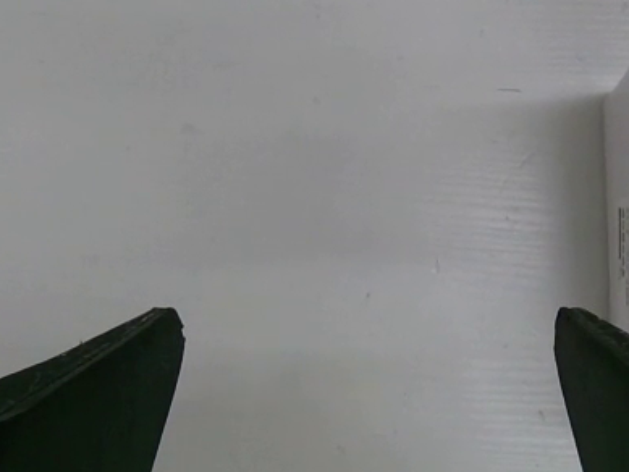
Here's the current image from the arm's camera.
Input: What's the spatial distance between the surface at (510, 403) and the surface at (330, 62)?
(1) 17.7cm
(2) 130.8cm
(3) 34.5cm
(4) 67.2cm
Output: 1
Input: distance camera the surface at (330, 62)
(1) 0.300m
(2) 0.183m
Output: 1
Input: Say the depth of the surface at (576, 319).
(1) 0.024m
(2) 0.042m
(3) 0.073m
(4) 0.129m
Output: 4
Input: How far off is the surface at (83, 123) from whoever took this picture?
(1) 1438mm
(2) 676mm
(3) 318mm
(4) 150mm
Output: 3
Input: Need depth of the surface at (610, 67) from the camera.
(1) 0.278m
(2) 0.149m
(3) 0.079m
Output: 1
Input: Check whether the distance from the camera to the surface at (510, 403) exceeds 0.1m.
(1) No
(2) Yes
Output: 2
